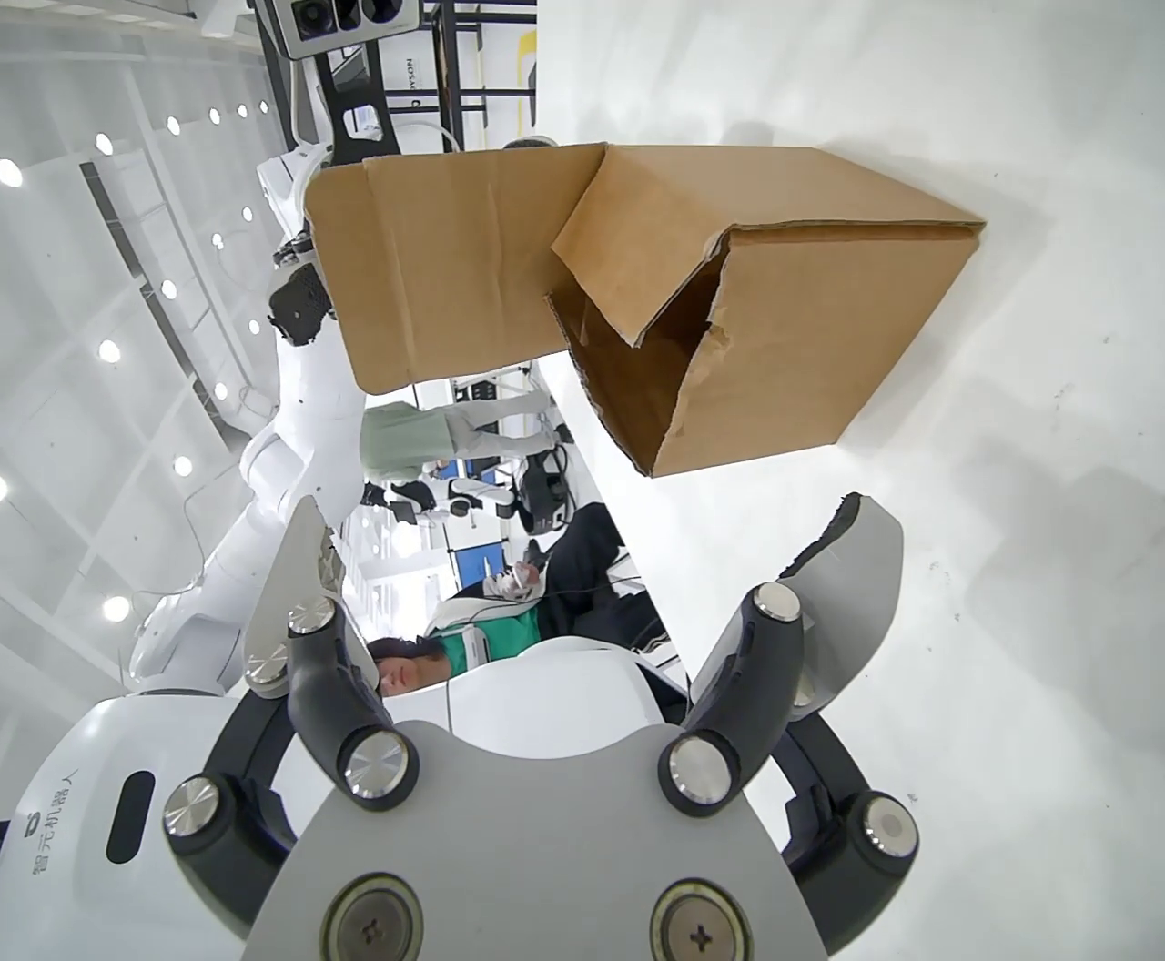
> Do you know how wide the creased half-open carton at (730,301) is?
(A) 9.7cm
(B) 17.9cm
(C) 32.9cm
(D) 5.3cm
(A) 9.7cm
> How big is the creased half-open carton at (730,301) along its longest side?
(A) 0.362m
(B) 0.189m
(B) 0.189m
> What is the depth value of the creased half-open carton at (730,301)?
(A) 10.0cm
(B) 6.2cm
(A) 10.0cm
